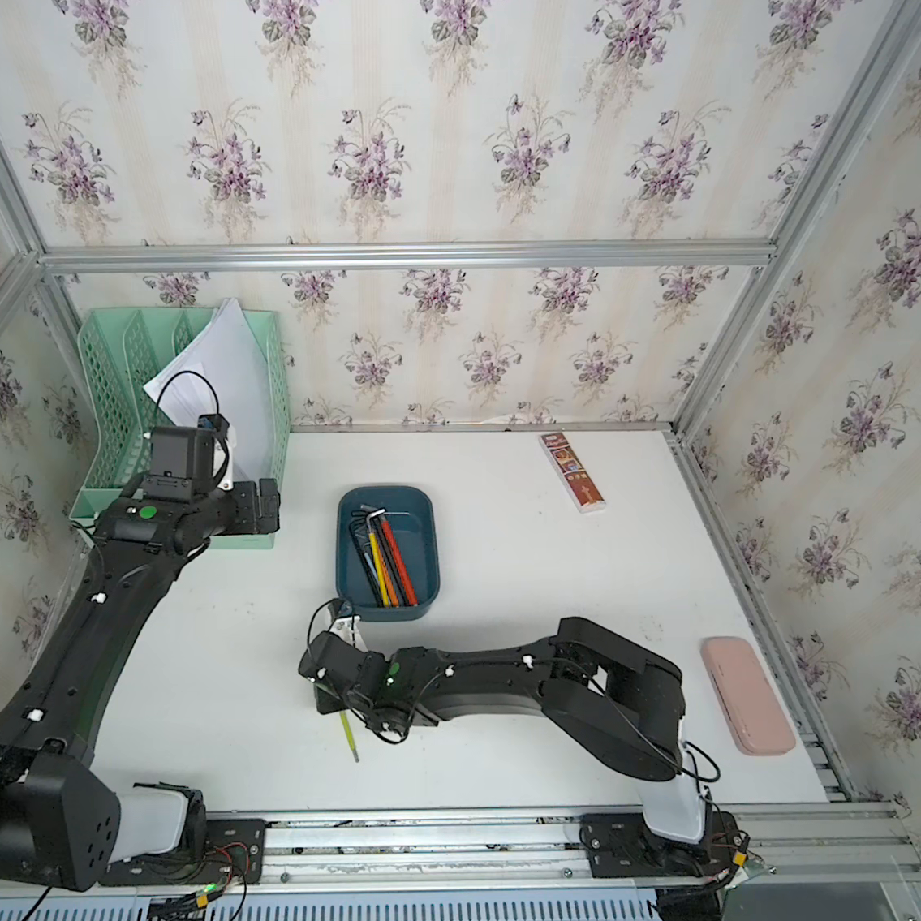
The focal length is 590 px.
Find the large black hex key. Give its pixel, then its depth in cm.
(359, 531), 106.4 cm
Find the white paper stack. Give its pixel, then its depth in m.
(223, 369), 0.949 m
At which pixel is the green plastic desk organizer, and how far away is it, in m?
(122, 350), 0.999 m
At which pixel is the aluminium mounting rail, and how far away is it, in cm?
(312, 849), 75.9 cm
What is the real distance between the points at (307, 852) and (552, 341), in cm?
93.3
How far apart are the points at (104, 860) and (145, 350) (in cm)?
84.6
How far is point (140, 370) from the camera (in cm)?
105.7
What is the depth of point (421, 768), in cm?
81.3
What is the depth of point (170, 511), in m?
0.547
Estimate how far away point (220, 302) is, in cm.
101.9
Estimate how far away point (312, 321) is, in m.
1.093
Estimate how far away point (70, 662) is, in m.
0.444
